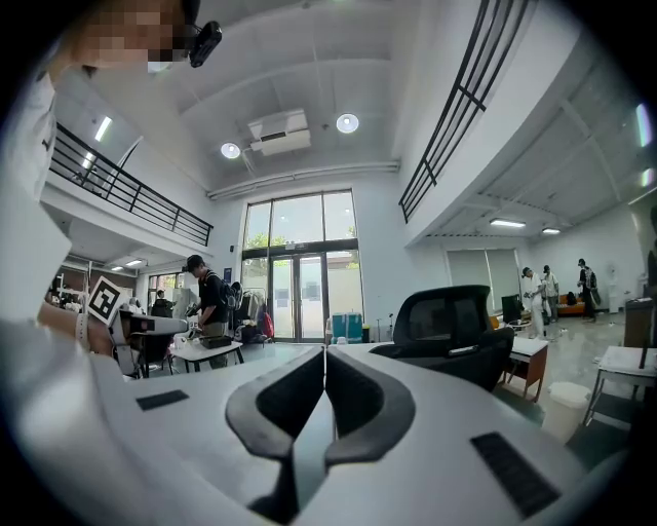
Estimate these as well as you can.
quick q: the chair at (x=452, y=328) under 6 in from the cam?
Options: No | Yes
No
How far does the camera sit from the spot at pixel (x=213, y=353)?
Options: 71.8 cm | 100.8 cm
100.8 cm
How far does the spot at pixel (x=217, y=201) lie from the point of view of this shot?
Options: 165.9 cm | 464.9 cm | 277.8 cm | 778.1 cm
464.9 cm
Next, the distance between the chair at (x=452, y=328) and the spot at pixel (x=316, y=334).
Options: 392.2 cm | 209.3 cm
392.2 cm
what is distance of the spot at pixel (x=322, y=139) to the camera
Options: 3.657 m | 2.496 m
3.657 m
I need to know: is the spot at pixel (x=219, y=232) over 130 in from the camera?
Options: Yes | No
Yes
